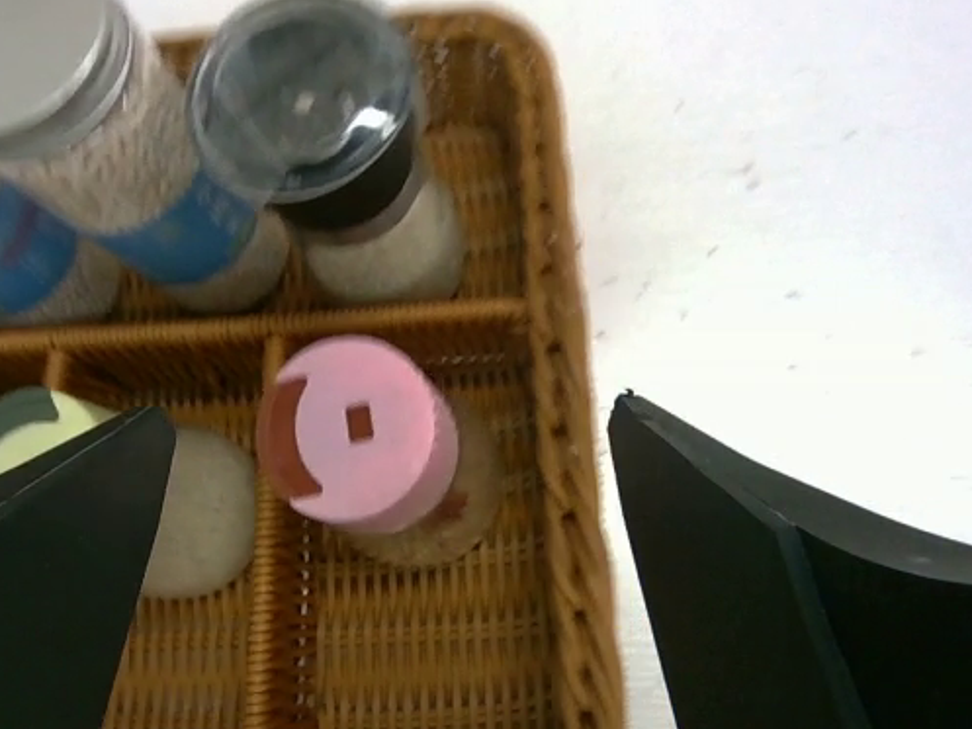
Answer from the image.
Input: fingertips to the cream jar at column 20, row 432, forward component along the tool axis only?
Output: 2.9 cm
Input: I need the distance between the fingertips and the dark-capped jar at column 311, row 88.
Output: 9.5 cm
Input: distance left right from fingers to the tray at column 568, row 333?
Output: right 5.4 cm
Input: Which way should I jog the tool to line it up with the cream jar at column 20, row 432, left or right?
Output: left
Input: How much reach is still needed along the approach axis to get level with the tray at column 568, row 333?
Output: 7.2 cm
